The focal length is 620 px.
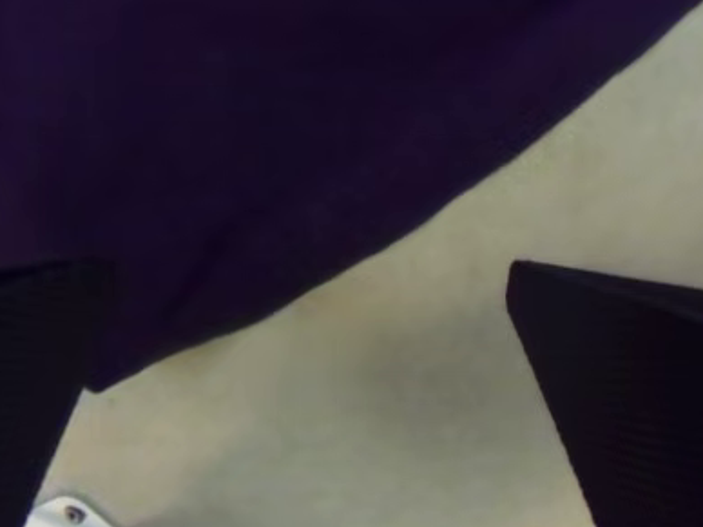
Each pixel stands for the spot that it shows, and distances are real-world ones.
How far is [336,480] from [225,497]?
3.7cm

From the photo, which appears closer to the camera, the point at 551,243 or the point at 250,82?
the point at 250,82

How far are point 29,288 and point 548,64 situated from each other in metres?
0.12

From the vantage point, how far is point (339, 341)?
0.559ft

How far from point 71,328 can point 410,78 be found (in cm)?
9.3

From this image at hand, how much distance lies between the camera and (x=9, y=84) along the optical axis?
138 mm

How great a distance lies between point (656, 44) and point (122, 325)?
16.1 centimetres

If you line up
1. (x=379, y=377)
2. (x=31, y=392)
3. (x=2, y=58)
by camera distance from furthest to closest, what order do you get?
(x=379, y=377) → (x=2, y=58) → (x=31, y=392)

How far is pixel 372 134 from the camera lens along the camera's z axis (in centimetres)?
14.5

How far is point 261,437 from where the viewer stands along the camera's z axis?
0.18m

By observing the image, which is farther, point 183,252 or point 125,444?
point 125,444

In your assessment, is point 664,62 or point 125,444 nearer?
point 664,62

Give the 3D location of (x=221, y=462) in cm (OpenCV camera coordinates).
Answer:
(-3.9, 6.5, 18.9)

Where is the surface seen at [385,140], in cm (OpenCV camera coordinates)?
(0.8, -2.9, 14.6)

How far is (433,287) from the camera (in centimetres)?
16.4

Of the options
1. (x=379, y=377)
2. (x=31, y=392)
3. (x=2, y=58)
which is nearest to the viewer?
(x=31, y=392)

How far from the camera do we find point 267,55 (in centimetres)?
13.6

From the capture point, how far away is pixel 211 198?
14.9cm

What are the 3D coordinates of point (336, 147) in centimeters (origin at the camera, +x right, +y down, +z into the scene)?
(-0.4, -2.7, 14.6)

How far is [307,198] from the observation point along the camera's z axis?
0.15 meters

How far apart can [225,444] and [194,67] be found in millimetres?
113

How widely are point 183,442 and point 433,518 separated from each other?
8.6cm

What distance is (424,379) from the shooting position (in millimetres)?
176
